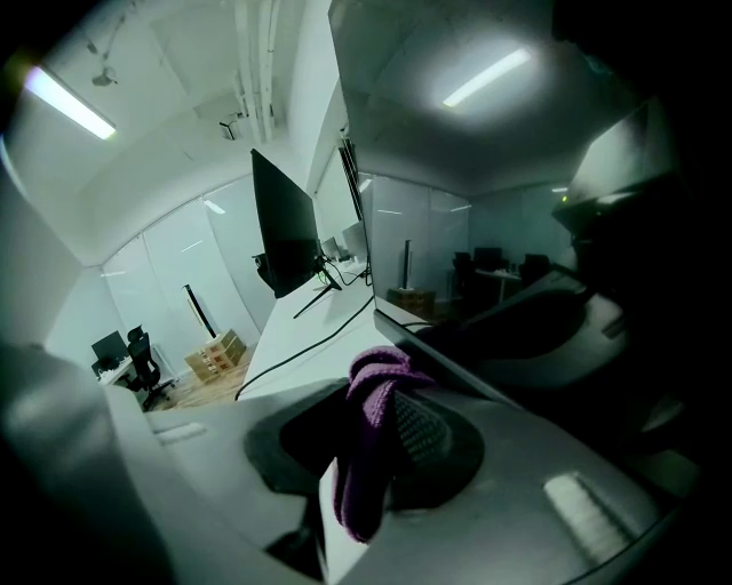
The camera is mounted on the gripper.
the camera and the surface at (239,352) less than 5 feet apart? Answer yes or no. no
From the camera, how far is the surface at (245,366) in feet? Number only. 6.2
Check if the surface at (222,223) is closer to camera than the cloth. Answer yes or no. no
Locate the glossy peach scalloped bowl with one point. not in view
